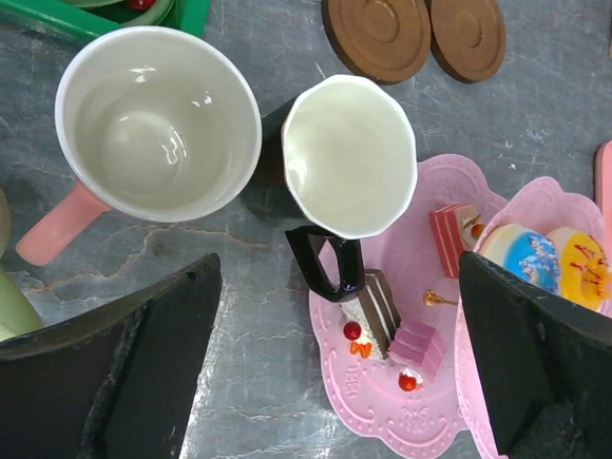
lateral correction for the pink tray at (x=418, y=422):
right
finger-to-dark mug at (x=348, y=248) gap:
2.9 inches
the pink tray at (x=418, y=422) forward offset from the fingertips along the tool axis:
0.4 inches
